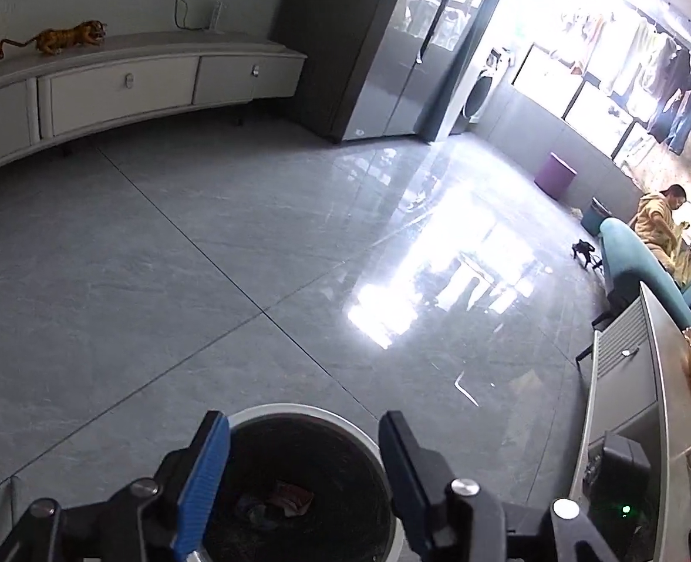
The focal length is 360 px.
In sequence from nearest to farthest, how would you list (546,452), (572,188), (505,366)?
1. (546,452)
2. (505,366)
3. (572,188)

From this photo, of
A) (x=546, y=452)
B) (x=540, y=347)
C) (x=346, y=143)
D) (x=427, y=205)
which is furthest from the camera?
(x=346, y=143)

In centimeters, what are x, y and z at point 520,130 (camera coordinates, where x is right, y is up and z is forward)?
(182.0, 158.4, 317.8)

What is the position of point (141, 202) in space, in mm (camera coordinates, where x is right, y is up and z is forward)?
(-599, 253, 942)

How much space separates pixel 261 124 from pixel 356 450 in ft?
5.274

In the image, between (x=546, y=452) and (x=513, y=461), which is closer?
(x=513, y=461)

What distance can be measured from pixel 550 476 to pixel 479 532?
1.045 meters

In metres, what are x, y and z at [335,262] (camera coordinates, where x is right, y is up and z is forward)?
(-0.029, 0.053, 1.052)

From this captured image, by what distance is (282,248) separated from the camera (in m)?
1.008

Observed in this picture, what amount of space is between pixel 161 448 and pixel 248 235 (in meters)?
0.641

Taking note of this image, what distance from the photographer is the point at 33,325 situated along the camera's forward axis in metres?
0.554

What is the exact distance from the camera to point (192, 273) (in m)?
0.826

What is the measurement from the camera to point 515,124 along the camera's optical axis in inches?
125.11

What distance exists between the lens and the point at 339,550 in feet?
1.241

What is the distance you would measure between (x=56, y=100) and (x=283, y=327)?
3.331 feet

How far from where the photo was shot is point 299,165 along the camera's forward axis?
1416 mm

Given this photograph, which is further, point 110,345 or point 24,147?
point 24,147

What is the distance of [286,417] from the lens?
0.393 metres

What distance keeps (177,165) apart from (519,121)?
3.362 metres

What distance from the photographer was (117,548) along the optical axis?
49 millimetres

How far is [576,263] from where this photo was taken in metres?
2.063

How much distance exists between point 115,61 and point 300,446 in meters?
1.231

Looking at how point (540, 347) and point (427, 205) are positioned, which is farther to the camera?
point (427, 205)
